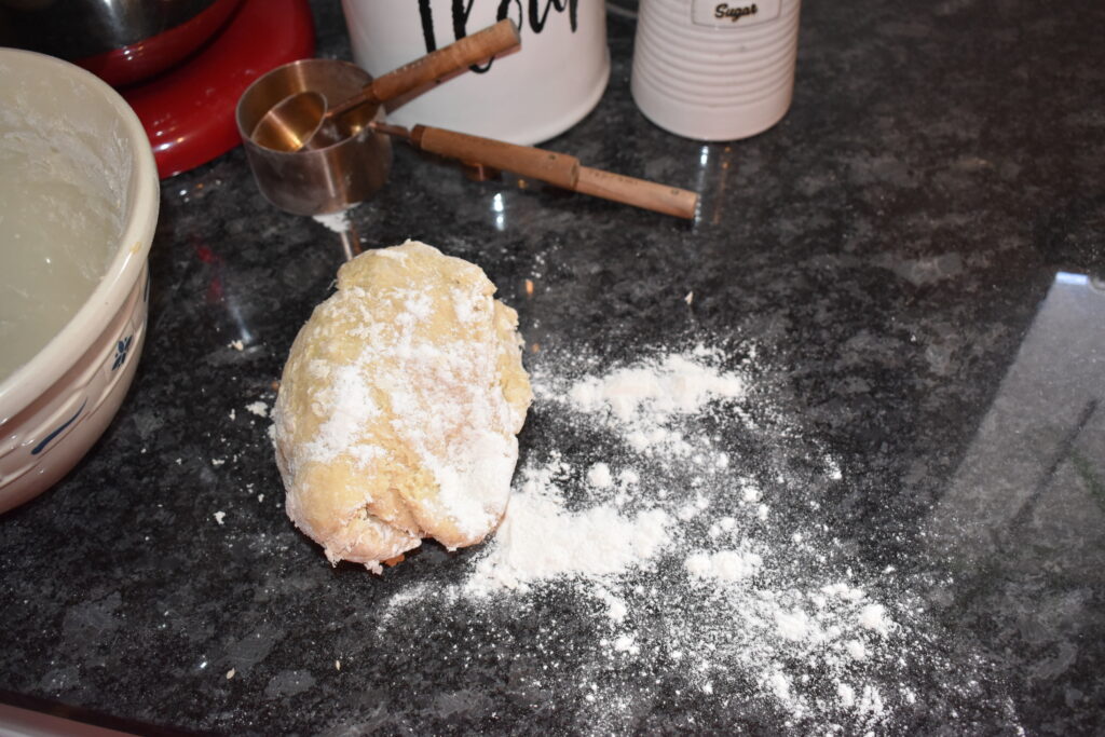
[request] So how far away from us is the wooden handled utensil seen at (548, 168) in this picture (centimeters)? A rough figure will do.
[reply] 76 cm.
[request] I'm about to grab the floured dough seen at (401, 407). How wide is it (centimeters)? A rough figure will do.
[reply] 12 cm.
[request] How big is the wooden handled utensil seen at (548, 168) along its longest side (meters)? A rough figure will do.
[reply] 0.20 m.
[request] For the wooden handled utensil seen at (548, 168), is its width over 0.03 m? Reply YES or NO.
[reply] NO.
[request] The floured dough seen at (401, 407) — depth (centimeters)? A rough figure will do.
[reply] 61 cm.
